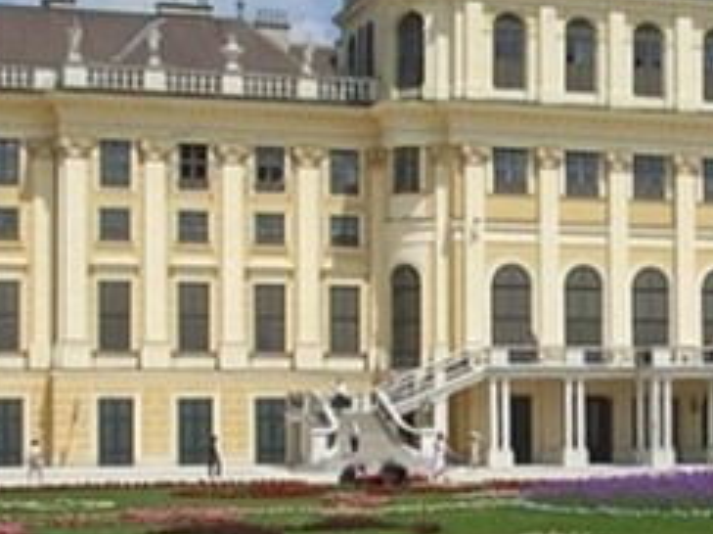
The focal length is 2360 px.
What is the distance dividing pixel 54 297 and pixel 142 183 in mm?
4070

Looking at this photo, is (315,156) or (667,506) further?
(315,156)

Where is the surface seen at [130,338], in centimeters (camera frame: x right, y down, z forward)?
(-640, 204, 6813)

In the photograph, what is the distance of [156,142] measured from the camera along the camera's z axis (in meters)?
68.0

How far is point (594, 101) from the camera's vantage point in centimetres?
6921

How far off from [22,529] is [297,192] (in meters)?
35.3

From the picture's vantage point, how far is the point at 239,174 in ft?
226

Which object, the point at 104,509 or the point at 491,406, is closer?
the point at 104,509

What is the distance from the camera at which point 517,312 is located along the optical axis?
6888 cm

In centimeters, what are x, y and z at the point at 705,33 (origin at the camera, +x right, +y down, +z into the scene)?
(1052, -705, 7056)

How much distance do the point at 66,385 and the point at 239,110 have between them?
30.3 feet

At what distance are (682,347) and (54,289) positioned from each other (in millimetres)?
18043

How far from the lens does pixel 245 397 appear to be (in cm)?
6868

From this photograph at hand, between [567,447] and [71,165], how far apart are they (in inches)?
635

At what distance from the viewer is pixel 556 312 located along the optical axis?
2715 inches

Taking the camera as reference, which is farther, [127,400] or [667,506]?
[127,400]

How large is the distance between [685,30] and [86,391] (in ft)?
67.4

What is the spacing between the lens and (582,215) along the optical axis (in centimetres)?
6936

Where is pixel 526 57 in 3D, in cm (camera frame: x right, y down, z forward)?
(497, -614, 6887)

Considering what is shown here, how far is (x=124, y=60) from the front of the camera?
69725 millimetres

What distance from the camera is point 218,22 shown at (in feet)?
239
